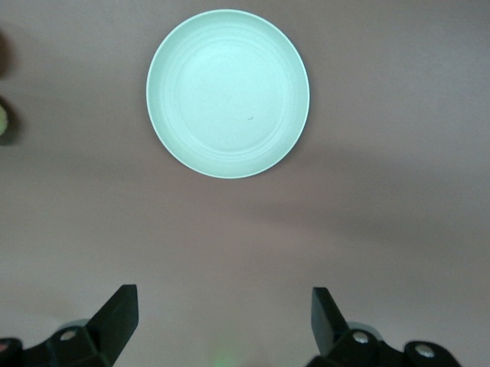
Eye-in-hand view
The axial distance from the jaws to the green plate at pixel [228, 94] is 28.3 centimetres.
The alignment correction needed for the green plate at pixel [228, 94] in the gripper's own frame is 1.3 centimetres left and 15.8 centimetres up.
